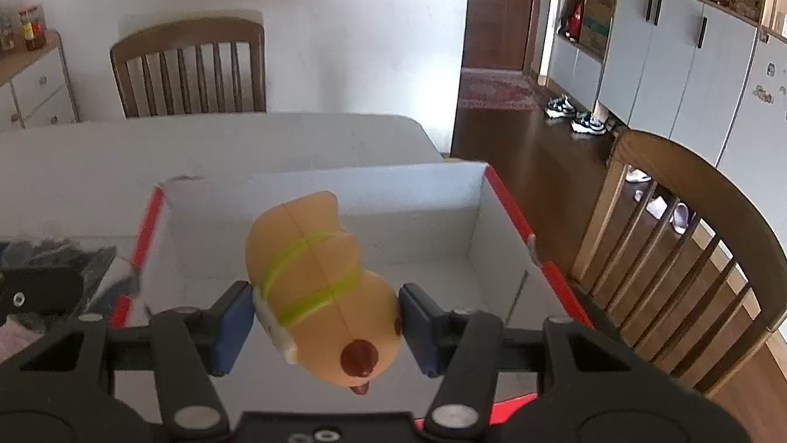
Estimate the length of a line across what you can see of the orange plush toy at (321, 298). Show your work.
Physical size ≈ 3.8 cm
Edges: (267, 332), (367, 271)
Size in pixels = sqrt((367 - 267)^2 + (332 - 271)^2) = 117 px
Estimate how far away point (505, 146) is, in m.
2.156
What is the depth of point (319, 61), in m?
1.303
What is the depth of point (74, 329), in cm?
7.9
